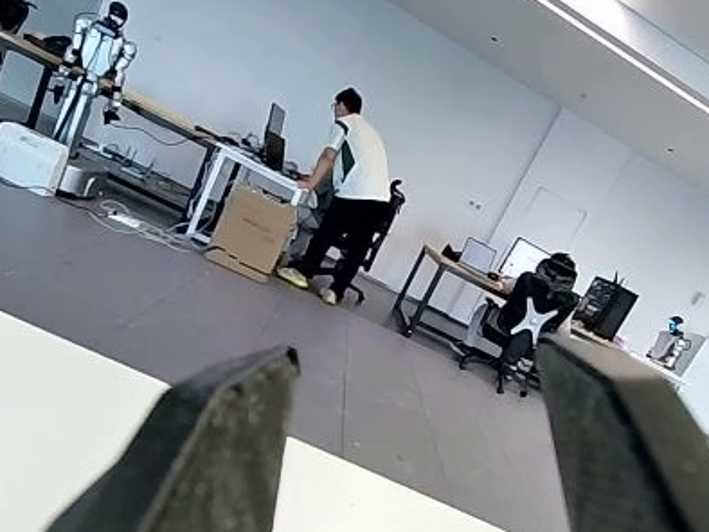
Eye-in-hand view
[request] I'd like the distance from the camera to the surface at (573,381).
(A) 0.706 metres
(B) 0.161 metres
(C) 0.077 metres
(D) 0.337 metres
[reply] C
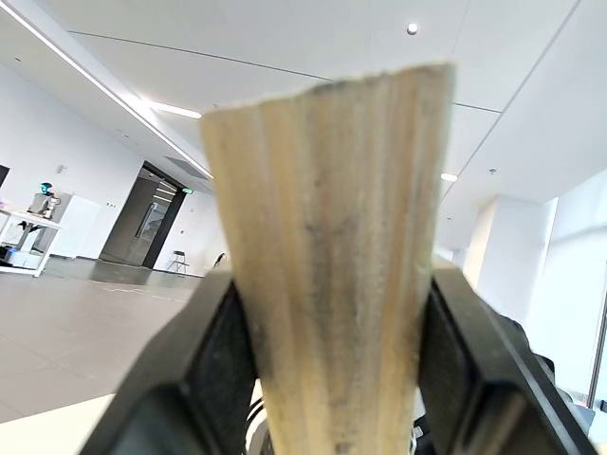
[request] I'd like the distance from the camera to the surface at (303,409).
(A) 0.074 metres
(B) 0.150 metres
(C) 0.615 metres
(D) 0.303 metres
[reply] A
